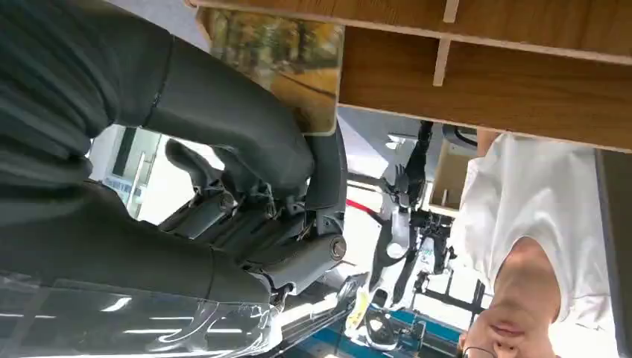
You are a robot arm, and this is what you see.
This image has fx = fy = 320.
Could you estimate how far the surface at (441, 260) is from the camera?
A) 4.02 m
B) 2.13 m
A
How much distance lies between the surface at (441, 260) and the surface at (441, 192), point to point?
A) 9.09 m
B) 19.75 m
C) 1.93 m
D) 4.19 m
C
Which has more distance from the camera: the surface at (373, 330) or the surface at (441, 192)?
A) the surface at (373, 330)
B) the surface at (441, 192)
B
